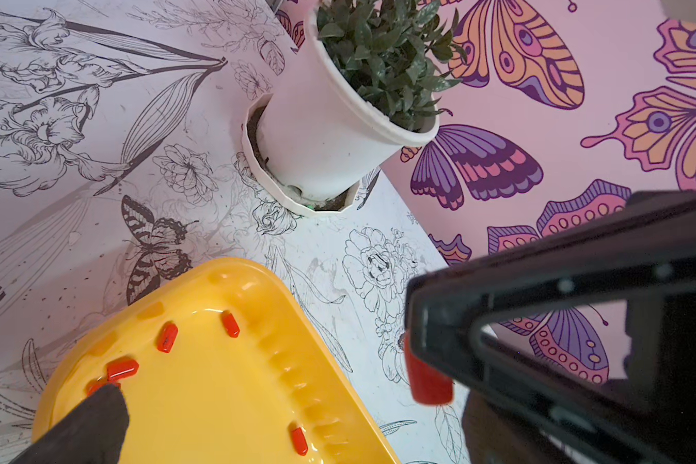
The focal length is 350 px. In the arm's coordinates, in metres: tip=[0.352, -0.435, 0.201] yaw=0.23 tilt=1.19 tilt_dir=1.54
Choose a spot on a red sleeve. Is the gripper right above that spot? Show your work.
Red sleeve: pixel (428, 380)
Going straight down, the gripper lands at: (138, 453)
Offset right in the picture ≈ 0.021 m
Offset up in the picture ≈ 0.003 m
Picture right, in the arm's axes = (cos(yaw), sin(yaw)) = (cos(0.23), sin(0.23)) = (0.974, 0.228)
Picture up, in the arm's axes = (-sin(yaw), cos(yaw)) = (-0.228, 0.974)
Move = offset right × picture right + offset up × picture up = 0.021 × (0.974, 0.228) + 0.003 × (-0.228, 0.974) = (0.020, 0.008) m
Goal = tip + move = (0.352, -0.435) + (0.020, 0.008) = (0.372, -0.427) m
Distance to move = √(0.020² + 0.008²) = 0.022 m
Lined up (within 0.02 m)? 0.022 ≥ 0.02, so no
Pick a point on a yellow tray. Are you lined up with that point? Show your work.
Yellow tray: pixel (219, 432)
Going straight down, the gripper lands at: (138, 453)
Offset right in the picture ≈ 0.051 m
Offset up in the picture ≈ 0.014 m
Picture right, in the arm's axes = (cos(yaw), sin(yaw)) = (cos(0.23), sin(0.23)) = (0.974, 0.228)
Picture up, in the arm's axes = (-sin(yaw), cos(yaw)) = (-0.228, 0.974)
Move = offset right × picture right + offset up × picture up = 0.051 × (0.974, 0.228) + 0.014 × (-0.228, 0.974) = (0.046, 0.025) m
Goal = tip + move = (0.352, -0.435) + (0.046, 0.025) = (0.398, -0.410) m
Distance to move = √(0.046² + 0.025²) = 0.052 m
Lined up (within 0.02 m)? 0.052 ≥ 0.02, so no
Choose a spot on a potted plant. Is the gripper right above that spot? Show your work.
Potted plant: pixel (377, 33)
Going straight down, the gripper lands at: (138, 453)
Offset right in the picture ≈ 0.083 m
Offset up in the picture ≈ 0.273 m
Picture right, in the arm's axes = (cos(yaw), sin(yaw)) = (cos(0.23), sin(0.23)) = (0.974, 0.228)
Picture up, in the arm's axes = (-sin(yaw), cos(yaw)) = (-0.228, 0.974)
Move = offset right × picture right + offset up × picture up = 0.083 × (0.974, 0.228) + 0.273 × (-0.228, 0.974) = (0.019, 0.285) m
Goal = tip + move = (0.352, -0.435) + (0.019, 0.285) = (0.371, -0.150) m
Distance to move = √(0.019² + 0.285²) = 0.286 m
Lined up (within 0.02 m)? 0.286 ≥ 0.02, so no
